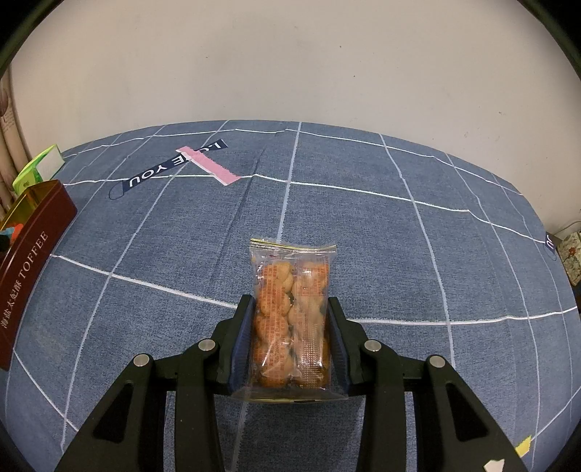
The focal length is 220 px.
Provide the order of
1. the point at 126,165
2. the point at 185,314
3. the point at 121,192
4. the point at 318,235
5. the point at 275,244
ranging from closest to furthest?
the point at 185,314 < the point at 275,244 < the point at 318,235 < the point at 121,192 < the point at 126,165

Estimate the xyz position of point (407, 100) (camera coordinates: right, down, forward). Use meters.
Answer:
(0.179, -0.222, 0.249)

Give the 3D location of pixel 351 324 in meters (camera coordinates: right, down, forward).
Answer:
(0.027, 0.034, 0.091)

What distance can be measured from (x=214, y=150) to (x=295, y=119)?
143mm

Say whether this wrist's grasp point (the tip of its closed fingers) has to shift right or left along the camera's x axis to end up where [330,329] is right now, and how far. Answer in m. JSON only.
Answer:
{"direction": "right", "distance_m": 0.018}

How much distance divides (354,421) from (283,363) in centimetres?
5.2

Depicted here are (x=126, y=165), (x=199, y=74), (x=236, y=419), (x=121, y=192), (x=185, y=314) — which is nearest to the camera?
(x=236, y=419)

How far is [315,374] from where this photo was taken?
91mm

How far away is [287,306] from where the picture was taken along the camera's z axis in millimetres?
108

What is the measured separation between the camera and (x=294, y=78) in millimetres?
259

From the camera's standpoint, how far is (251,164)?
221 millimetres

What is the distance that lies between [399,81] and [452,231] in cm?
23.6

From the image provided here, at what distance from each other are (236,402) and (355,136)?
32.7 cm

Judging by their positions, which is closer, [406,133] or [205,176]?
[205,176]

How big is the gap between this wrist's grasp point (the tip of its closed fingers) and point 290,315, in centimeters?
2.5

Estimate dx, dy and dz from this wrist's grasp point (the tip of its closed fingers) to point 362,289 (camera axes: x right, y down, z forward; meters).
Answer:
(0.046, -0.009, 0.007)

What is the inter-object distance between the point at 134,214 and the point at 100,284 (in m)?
0.077

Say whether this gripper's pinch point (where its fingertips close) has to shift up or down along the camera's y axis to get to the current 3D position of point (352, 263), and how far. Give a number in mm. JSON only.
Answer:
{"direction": "up", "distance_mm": 25}

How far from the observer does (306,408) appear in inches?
3.59

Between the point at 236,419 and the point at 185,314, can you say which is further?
the point at 185,314

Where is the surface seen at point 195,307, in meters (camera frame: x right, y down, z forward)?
(-0.057, 0.037, 0.123)

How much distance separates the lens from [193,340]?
11.0cm

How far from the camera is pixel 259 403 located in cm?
9.2

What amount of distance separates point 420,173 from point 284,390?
273mm

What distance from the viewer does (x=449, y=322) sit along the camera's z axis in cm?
11.9

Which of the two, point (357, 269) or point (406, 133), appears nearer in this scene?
point (357, 269)

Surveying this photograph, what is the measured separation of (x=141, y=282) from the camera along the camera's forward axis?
131 mm
